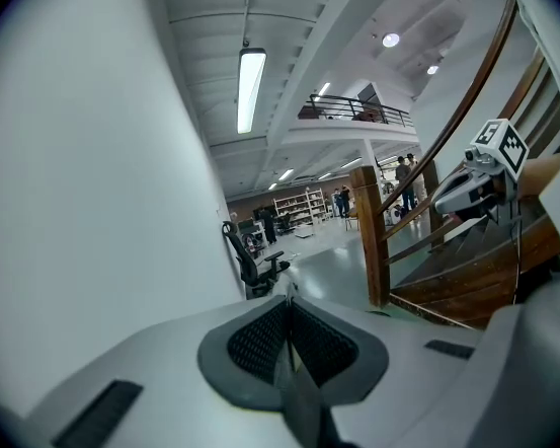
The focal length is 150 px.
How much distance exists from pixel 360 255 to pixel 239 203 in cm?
425.0

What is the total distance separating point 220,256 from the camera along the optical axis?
1.25m

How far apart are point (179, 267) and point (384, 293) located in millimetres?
1546

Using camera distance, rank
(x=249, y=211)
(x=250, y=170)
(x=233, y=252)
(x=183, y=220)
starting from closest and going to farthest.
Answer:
(x=183, y=220)
(x=233, y=252)
(x=250, y=170)
(x=249, y=211)

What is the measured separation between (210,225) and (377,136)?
4.53m

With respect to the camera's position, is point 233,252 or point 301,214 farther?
point 301,214

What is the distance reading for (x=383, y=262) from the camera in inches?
44.02

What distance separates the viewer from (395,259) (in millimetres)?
987

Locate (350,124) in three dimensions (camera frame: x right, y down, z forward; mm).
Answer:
(1681, -2410, 3073)

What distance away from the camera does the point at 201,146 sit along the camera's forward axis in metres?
1.56

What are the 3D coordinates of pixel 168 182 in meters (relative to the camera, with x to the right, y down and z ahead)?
(-0.472, -0.173, 0.560)

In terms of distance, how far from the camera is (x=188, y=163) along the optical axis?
94.1 centimetres

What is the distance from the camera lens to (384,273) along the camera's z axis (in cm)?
113.1

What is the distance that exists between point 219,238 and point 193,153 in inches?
31.90

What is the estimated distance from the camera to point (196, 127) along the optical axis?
1460mm

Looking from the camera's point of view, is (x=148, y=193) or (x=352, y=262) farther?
(x=352, y=262)

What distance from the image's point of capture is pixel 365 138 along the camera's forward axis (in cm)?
325.0

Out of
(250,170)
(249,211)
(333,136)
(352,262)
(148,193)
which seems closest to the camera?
(148,193)

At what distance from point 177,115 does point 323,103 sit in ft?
12.55

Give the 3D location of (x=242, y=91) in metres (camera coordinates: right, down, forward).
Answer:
(-0.335, -1.144, 1.065)

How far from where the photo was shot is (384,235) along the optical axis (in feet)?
3.46

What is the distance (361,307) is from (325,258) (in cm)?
150.3

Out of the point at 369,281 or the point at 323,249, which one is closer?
the point at 369,281
